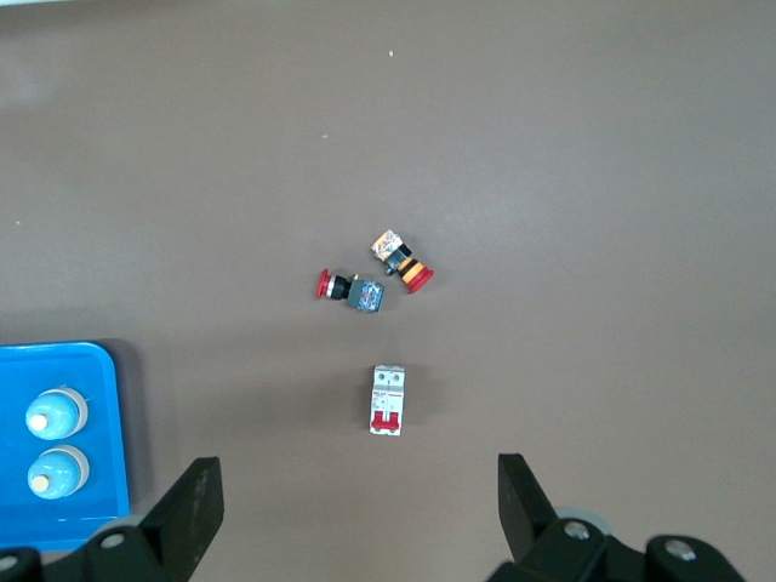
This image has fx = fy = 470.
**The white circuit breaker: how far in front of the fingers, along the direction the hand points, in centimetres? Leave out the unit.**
38.1

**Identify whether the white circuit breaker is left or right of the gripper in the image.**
right

